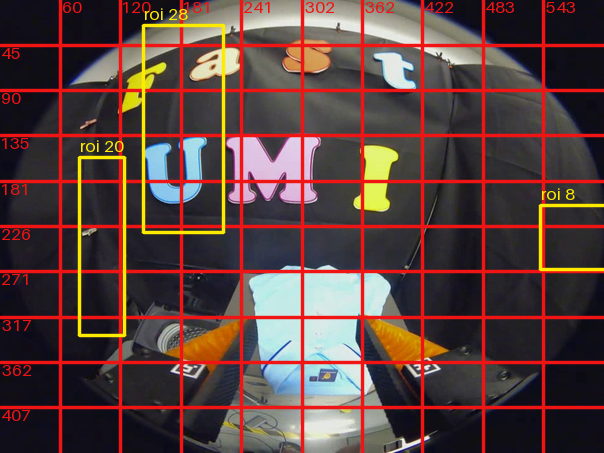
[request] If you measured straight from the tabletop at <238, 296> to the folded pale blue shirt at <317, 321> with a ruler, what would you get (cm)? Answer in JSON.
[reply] {"result_cm": 20.7}
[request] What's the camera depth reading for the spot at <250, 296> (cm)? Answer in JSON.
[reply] {"result_cm": 45.7}
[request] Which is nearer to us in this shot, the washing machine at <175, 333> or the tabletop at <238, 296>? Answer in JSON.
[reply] {"result": "tabletop"}
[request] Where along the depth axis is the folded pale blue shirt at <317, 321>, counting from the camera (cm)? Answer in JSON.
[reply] {"result_cm": 36.9}
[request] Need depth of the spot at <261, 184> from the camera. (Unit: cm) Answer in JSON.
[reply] {"result_cm": 78.6}
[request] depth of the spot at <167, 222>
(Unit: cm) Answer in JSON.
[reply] {"result_cm": 81.7}
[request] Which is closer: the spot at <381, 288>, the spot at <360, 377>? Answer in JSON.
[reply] {"result": "spot at <360, 377>"}
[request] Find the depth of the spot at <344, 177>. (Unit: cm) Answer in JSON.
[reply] {"result_cm": 77.9}
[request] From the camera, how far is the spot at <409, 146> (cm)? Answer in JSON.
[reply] {"result_cm": 71.7}
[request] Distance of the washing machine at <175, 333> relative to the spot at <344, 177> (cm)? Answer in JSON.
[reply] {"result_cm": 95.3}
